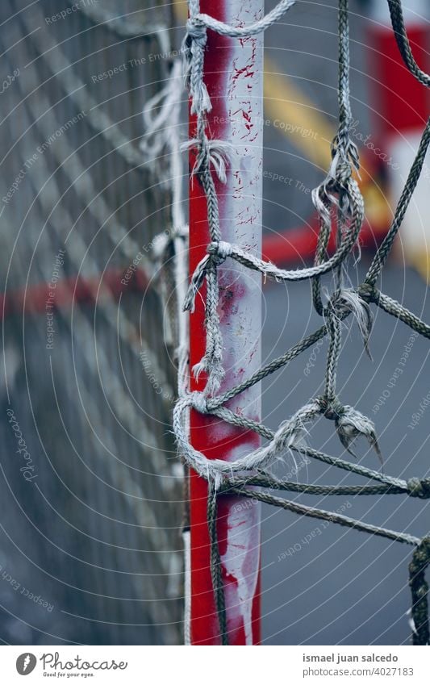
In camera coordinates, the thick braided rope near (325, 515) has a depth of 87.7 centimeters.
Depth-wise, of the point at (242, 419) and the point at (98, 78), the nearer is the point at (242, 419).
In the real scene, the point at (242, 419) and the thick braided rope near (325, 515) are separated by 10.5 centimeters, point to point.
